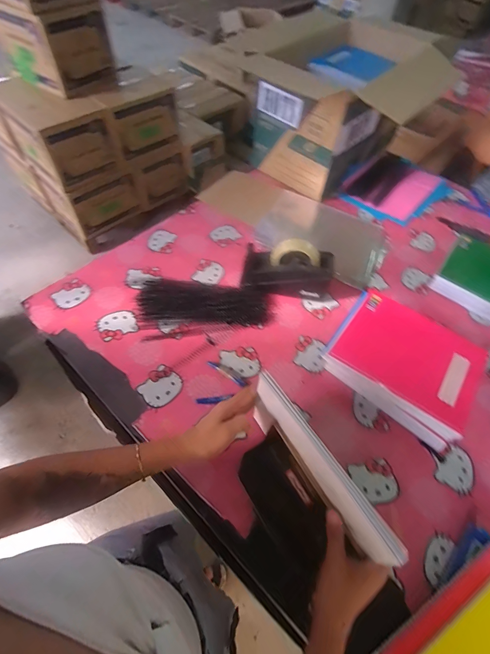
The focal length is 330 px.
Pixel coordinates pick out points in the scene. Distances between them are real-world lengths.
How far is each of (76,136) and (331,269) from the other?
156.2cm

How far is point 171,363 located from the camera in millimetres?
668

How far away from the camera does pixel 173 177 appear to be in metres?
2.147

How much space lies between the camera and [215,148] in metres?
2.236

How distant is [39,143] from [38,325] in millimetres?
1276

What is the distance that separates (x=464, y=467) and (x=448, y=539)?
0.420ft

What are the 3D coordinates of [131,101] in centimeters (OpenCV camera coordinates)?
(-59.7, -118.3, 171.5)

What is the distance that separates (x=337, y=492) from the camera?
17.02 inches

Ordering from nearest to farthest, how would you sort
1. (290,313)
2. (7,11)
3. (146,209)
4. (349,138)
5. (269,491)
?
(269,491) < (290,313) < (349,138) < (7,11) < (146,209)

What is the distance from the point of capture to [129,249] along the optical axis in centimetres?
83.4

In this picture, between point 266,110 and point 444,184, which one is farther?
point 444,184

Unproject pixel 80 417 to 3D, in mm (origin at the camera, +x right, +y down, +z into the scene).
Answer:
(-805, 441, 1597)

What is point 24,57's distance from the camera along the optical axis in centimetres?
158.5

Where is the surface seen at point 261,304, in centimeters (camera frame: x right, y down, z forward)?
(3.7, -5.2, 75.5)

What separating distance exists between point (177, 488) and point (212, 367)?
22.7 centimetres

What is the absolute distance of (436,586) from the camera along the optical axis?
1.609 ft

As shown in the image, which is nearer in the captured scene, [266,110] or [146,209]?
[266,110]

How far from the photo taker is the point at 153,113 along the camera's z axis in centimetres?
182.4

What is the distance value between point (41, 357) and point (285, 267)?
140.5cm

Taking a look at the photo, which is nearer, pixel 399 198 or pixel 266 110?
pixel 266 110

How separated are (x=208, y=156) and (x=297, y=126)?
146.3 centimetres

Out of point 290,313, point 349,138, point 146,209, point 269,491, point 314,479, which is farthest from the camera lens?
point 146,209

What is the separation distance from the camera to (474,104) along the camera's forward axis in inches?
65.82
